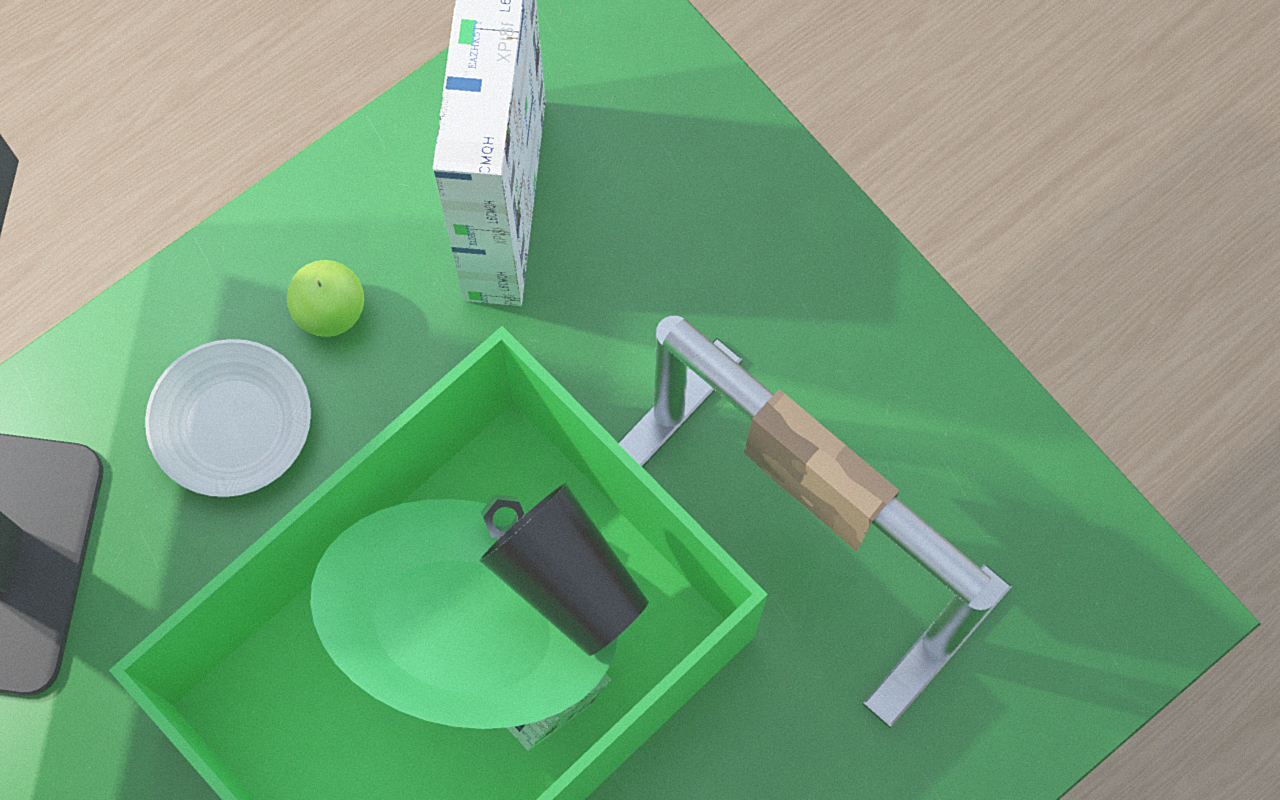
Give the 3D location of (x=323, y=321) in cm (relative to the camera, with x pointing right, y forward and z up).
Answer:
(-27.3, 169.7, 6.8)

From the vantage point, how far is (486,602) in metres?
1.57

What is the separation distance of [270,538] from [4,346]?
1361 mm

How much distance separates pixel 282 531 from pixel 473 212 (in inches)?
11.45

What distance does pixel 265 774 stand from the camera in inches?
63.92

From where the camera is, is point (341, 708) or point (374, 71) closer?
point (341, 708)

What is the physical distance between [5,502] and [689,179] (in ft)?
2.18

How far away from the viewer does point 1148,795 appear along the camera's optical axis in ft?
8.35

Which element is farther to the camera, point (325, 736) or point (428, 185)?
point (428, 185)

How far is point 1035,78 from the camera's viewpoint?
285.6 centimetres

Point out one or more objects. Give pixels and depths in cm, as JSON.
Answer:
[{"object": "box", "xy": [491, 145], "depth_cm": 149.1}]

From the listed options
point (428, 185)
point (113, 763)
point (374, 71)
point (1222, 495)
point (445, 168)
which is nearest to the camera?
point (445, 168)

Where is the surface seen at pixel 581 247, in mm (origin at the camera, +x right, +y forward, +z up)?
(-53, 1771, 137)

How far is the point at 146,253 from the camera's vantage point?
9.078ft

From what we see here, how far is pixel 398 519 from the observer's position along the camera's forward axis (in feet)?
5.26

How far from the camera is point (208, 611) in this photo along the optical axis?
60.06 inches

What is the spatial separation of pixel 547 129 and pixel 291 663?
535 mm

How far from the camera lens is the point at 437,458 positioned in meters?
1.68
